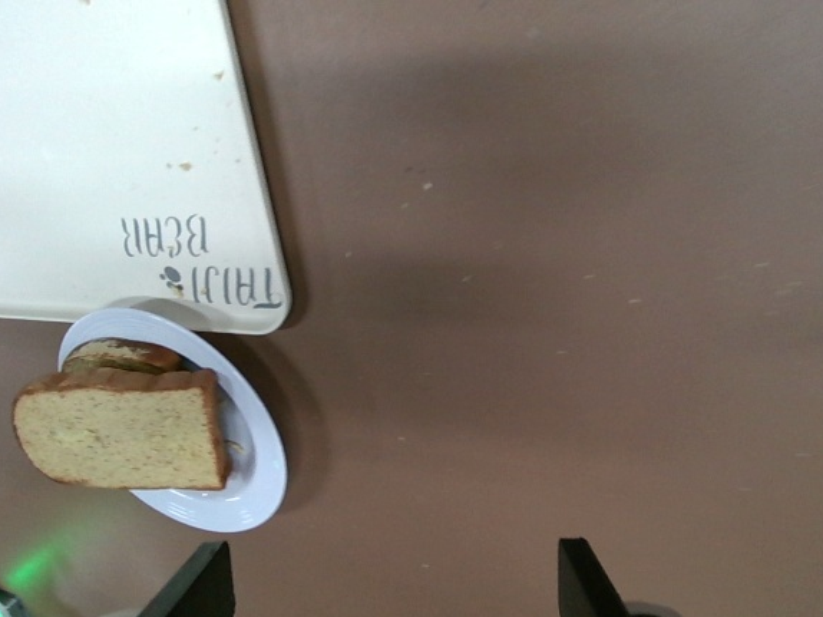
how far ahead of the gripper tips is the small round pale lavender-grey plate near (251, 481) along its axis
29.3 cm

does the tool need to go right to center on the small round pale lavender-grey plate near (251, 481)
Nope

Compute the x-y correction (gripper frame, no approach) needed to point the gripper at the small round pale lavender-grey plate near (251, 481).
Left by 13.8 cm, down by 8.7 cm

